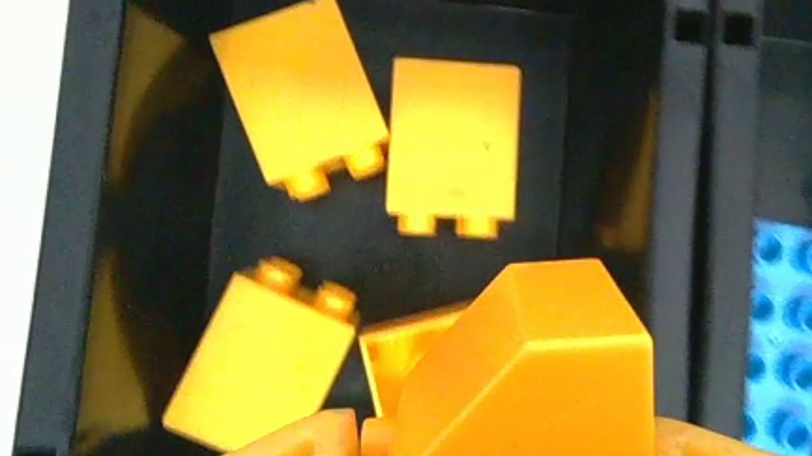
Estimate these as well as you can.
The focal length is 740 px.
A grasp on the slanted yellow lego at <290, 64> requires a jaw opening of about 31 millimetres.
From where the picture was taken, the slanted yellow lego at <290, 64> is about 178 millimetres away.
